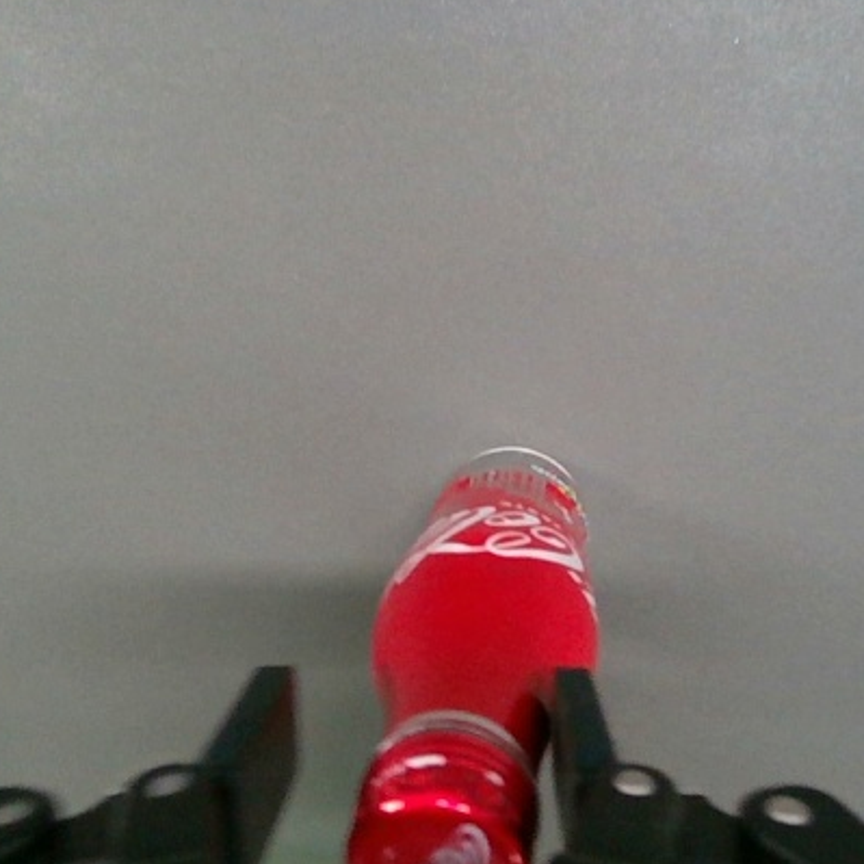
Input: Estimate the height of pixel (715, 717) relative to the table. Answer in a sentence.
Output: Pixel (715, 717) is 0.0 inches above the table.
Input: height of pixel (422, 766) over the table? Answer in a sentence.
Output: Pixel (422, 766) is 7.4 inches above the table.
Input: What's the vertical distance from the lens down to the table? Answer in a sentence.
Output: The lens's height over the table is 11.6 inches.
